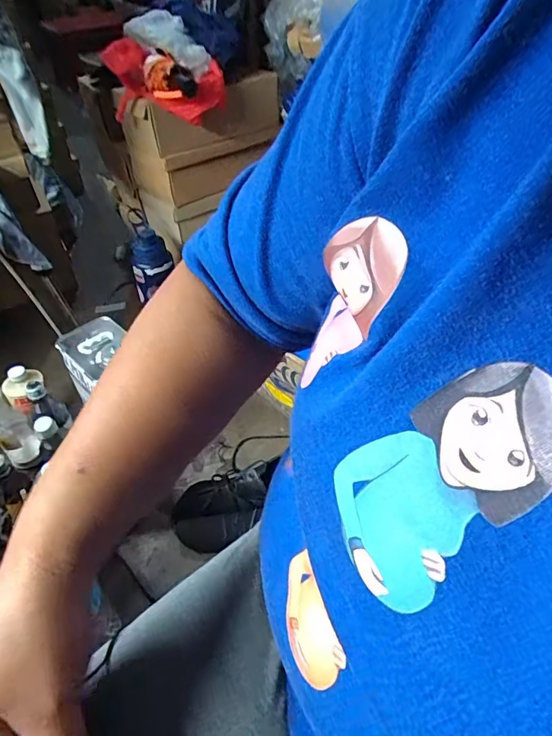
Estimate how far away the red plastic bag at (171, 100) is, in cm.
93.5
